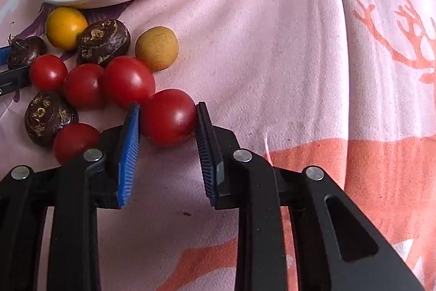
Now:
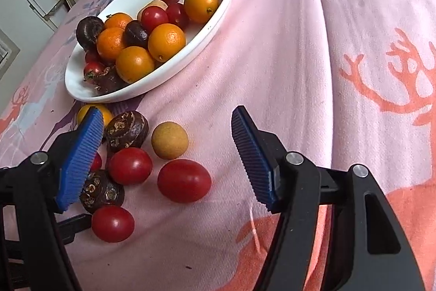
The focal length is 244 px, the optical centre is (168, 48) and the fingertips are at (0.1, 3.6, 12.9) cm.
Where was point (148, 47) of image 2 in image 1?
out of view
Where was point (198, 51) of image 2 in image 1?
out of view
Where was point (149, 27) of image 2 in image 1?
out of view
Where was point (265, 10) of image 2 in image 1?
out of view
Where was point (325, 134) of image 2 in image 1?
[342, 68]
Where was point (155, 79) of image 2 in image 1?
out of view
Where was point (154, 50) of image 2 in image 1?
out of view
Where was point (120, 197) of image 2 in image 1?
[74, 119]
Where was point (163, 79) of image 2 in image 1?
out of view
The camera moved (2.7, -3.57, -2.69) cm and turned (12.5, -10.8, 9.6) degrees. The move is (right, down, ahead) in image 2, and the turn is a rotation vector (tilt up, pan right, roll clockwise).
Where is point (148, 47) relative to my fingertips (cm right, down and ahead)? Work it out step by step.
Same point in image 1: out of view, so can't triangulate
Depth: about 23.7 cm
Right of the camera = (x - centre x) * depth / focal length = (148 - 168) * 23.7 / 244 = -1.9 cm
Down from the camera = (y - centre y) * depth / focal length = (47 - 48) * 23.7 / 244 = -0.1 cm
Offset = (right, down, depth) - fingertips = (-1.9, -0.1, 23.7) - (0.1, 3.6, 12.9) = (-2.0, -3.7, 10.8) cm
Between the fingers? no
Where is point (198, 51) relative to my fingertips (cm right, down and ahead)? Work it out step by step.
Same point in image 1: out of view, so can't triangulate
Depth: about 21.0 cm
Right of the camera = (x - centre x) * depth / focal length = (198 - 168) * 21.0 / 244 = 2.6 cm
Down from the camera = (y - centre y) * depth / focal length = (51 - 48) * 21.0 / 244 = 0.3 cm
Offset = (right, down, depth) - fingertips = (2.6, 0.3, 21.0) - (0.1, 3.6, 12.9) = (2.5, -3.3, 8.1) cm
Between the fingers? no
